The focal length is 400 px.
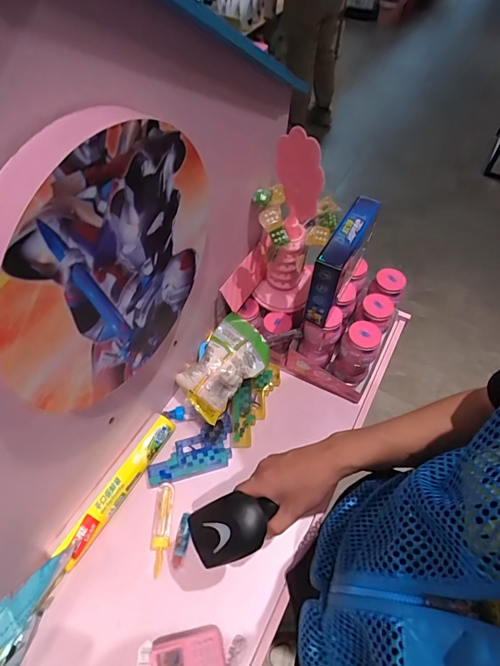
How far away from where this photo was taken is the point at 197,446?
0.708 meters

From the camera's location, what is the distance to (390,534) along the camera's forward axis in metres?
0.345

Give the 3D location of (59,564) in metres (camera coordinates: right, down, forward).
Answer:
(-0.241, 0.294, 0.508)

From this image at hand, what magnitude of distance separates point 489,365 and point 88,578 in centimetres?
185.2

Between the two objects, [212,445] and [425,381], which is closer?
[212,445]

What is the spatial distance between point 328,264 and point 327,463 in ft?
0.885

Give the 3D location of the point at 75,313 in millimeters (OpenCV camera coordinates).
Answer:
(-156, -17, 356)

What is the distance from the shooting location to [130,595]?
59.0 cm

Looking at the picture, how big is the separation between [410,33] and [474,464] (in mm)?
2452

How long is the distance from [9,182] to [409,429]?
0.459 meters

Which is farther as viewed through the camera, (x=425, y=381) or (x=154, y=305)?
(x=425, y=381)

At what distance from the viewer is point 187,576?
593mm

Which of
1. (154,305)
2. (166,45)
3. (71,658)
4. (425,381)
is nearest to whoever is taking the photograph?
(166,45)

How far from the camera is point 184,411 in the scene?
74.9 centimetres

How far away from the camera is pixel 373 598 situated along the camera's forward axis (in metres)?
0.324

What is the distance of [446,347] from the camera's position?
6.022 feet

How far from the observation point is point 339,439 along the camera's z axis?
1.599 ft

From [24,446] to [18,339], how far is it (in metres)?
0.185

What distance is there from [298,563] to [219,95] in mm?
645

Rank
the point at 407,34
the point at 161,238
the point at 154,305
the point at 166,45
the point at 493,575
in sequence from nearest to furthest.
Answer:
the point at 493,575
the point at 166,45
the point at 161,238
the point at 154,305
the point at 407,34

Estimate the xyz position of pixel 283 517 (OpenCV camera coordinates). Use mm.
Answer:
(40, 218, 472)

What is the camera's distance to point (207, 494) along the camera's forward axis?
0.665 meters

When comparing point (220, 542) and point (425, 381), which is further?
point (425, 381)
